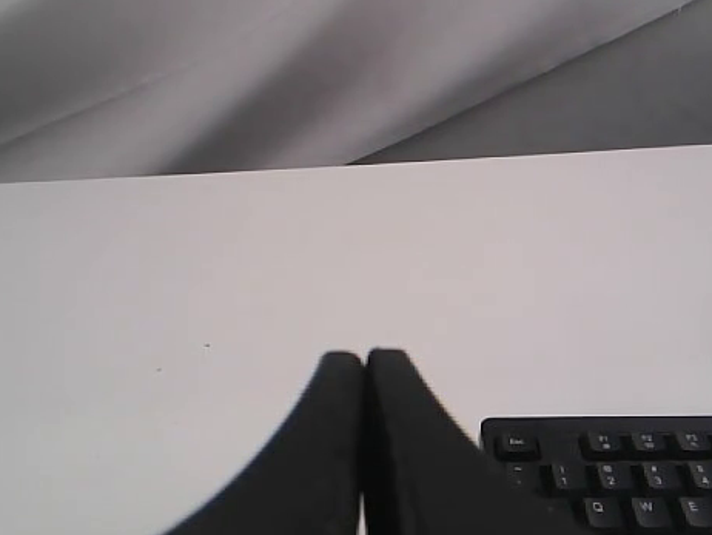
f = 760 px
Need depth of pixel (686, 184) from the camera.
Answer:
562 mm
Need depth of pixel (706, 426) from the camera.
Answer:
354 mm
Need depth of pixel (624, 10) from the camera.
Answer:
749 mm
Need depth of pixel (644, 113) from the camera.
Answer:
821 mm
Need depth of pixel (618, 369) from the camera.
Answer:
420 mm
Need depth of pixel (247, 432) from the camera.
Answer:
400 mm
